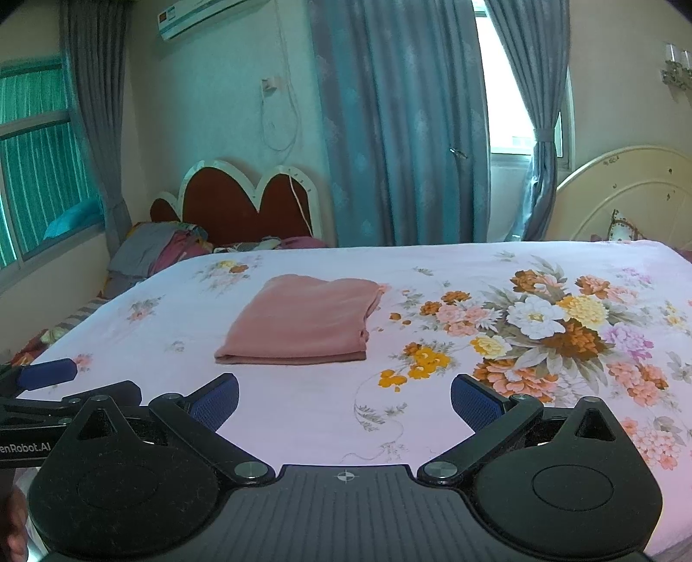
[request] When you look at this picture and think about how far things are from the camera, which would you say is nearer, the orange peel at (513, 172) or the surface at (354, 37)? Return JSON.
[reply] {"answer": null}
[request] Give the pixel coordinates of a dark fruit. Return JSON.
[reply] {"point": null}
[request] Find any cloth and give the pixel. Return JSON.
[reply] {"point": [303, 320]}
